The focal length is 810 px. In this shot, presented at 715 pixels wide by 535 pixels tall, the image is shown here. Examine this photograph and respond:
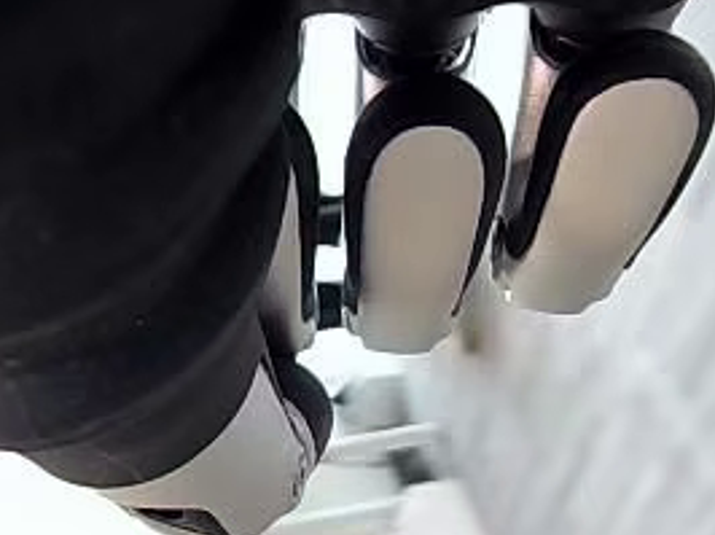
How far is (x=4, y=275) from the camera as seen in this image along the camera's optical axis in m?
0.061

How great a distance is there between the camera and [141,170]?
6.1 centimetres

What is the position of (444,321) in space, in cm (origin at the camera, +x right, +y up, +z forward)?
(1.2, -0.8, 11.7)

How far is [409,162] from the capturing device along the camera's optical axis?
0.092 metres

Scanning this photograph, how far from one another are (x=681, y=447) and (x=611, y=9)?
1162 millimetres

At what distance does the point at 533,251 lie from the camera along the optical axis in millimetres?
111

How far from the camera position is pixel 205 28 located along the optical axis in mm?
62

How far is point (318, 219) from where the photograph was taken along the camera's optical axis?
0.345 feet

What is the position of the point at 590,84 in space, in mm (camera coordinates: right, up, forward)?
(25, 20, 91)

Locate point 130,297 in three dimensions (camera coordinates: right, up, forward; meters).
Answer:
(-0.020, -0.003, 0.069)

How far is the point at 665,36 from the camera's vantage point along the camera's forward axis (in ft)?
0.296

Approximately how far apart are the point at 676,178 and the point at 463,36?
0.103 feet

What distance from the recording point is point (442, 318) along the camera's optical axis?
0.116 m

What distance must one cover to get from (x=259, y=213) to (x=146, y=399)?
0.022 meters

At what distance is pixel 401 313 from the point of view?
113 millimetres
